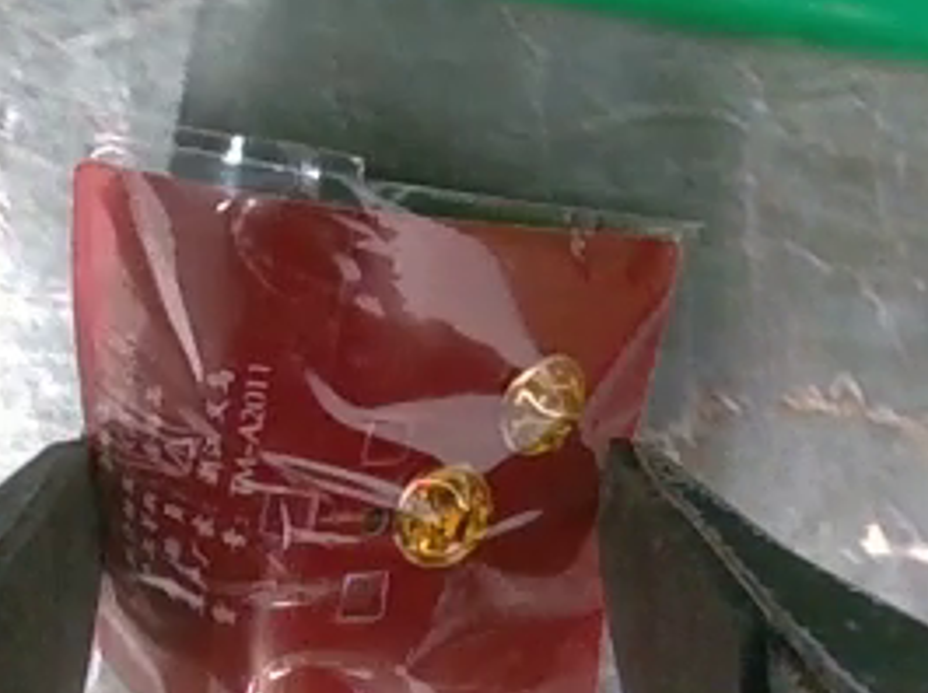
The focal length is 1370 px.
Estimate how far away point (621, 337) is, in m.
0.133
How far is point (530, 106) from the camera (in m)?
0.148
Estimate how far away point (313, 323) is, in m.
0.124
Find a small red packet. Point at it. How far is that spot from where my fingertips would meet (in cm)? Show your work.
Where the fingertips would meet: pixel (347, 481), depth ~ 14.9 cm
Small red packet: pixel (355, 397), depth ~ 12.6 cm
Ahead = object depth - fingertip depth = 12.6 - 14.9 = -2.3 cm
Right of the fingertips ~ 0.1 cm
Down from the fingertips ~ -1.1 cm
Total distance = sqrt(ahead**2 + right**2 + down**2) = sqrt((-2.3)**2 + 0.1**2 + (-1.1)**2) = 2.6 cm
